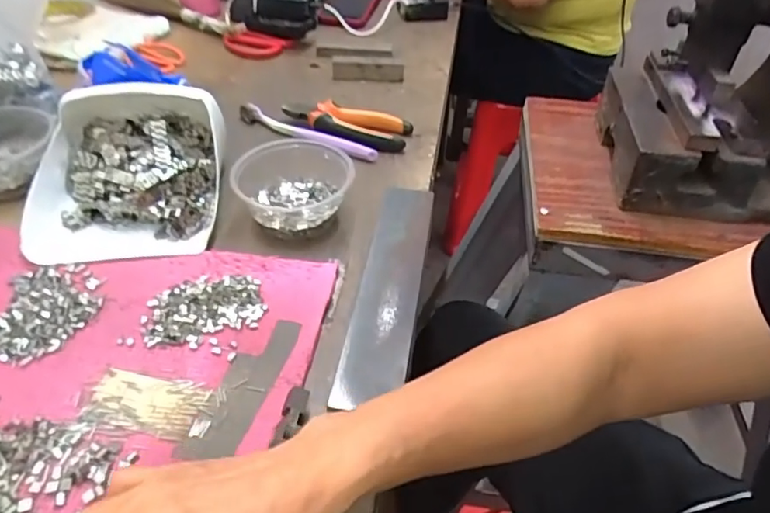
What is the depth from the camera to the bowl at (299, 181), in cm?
51.6
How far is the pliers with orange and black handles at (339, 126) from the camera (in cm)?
64.0
